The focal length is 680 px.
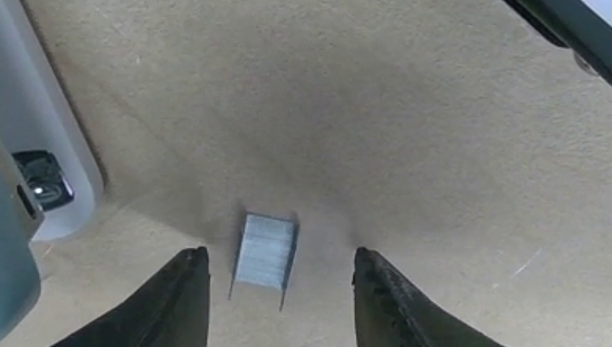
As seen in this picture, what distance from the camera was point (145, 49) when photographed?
13.4cm

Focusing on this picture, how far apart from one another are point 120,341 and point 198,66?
0.204 ft

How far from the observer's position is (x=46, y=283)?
169 millimetres

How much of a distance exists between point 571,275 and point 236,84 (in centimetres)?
8.7

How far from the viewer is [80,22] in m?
0.13

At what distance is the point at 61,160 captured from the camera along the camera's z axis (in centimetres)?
13.8

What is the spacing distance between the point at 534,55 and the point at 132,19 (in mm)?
77

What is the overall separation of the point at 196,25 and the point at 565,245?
9.3 cm

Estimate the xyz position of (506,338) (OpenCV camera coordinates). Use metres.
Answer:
(0.049, 0.040, 0.168)

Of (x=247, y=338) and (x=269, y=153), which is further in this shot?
(x=247, y=338)

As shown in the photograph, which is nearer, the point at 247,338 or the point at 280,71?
the point at 280,71

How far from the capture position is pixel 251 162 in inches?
5.76

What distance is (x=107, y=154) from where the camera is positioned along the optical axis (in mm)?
148

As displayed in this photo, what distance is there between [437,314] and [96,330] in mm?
51

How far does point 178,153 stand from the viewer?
0.480ft

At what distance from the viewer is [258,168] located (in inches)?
5.79

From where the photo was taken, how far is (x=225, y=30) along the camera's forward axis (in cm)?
13.1

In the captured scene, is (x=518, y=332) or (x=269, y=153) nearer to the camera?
(x=269, y=153)

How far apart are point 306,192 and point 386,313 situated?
1.83 inches

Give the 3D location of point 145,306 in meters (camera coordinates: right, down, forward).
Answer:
(-0.026, 0.021, 0.107)

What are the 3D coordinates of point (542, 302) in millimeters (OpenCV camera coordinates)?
(55, 30, 161)
